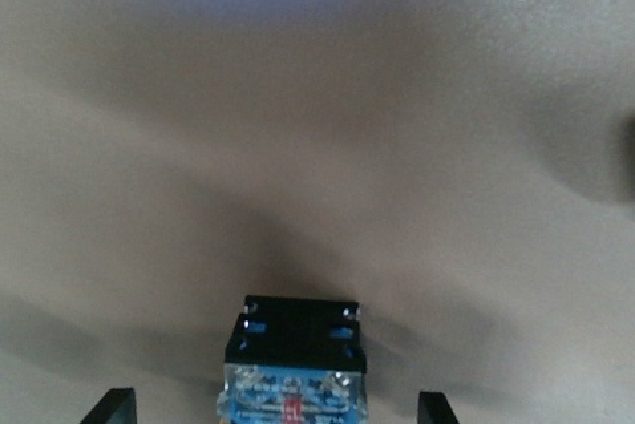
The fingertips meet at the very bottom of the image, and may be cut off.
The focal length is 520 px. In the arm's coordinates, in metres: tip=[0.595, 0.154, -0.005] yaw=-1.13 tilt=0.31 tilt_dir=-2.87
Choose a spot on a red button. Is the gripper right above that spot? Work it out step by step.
Red button: pixel (284, 410)
Where the gripper would land: (281, 405)
Error right in the picture ≈ 0.004 m
Error up in the picture ≈ 0.027 m
Picture right, in the arm's axes = (cos(yaw), sin(yaw)) = (cos(-1.13), sin(-1.13)) = (0.427, -0.904)
Picture up, in the arm's axes = (-sin(yaw), cos(yaw)) = (0.904, 0.427)
Move = error right × picture right + error up × picture up = 0.004 × (0.427, -0.904) + 0.027 × (0.904, 0.427) = (0.026, 0.008) m
Target = tip + move = (0.595, 0.154) + (0.026, 0.008) = (0.621, 0.162) m
Distance to move = √(0.026² + 0.008²) = 0.027 m
Lined up (within 0.02 m)? 0.027 ≥ 0.02, so no
